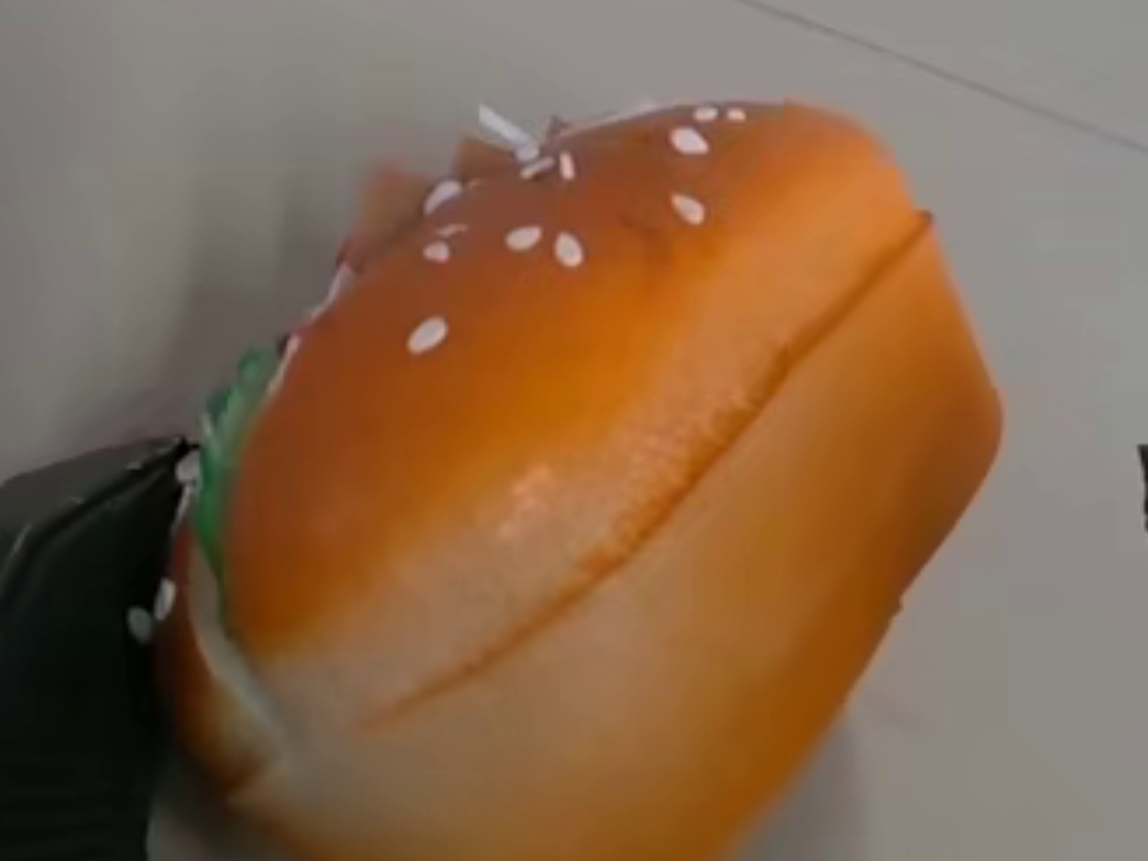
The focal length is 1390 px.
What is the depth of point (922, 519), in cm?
9.5
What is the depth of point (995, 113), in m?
0.223
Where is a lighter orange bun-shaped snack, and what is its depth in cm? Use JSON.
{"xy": [572, 516], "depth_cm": 7.6}
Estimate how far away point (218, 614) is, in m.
0.080
